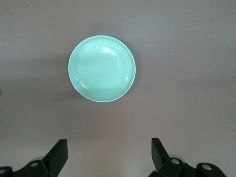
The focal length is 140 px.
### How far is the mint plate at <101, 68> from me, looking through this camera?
437 millimetres

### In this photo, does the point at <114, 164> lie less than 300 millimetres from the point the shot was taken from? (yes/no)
no

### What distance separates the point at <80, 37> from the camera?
413 millimetres

